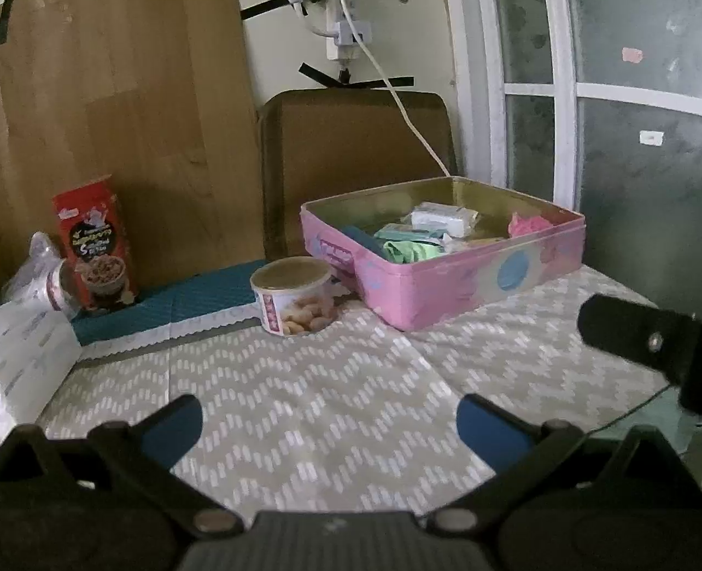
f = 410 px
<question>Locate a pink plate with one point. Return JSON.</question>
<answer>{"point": null}</answer>
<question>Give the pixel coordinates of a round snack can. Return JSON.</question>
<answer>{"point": [295, 296]}</answer>
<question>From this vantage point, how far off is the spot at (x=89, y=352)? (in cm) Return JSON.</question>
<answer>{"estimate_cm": 40.2}</answer>
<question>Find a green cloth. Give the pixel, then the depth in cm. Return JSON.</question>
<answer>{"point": [407, 248], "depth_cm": 47.9}</answer>
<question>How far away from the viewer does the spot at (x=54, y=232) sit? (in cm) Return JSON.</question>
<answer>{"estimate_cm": 52.8}</answer>
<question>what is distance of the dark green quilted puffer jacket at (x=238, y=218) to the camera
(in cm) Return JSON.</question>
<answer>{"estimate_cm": null}</answer>
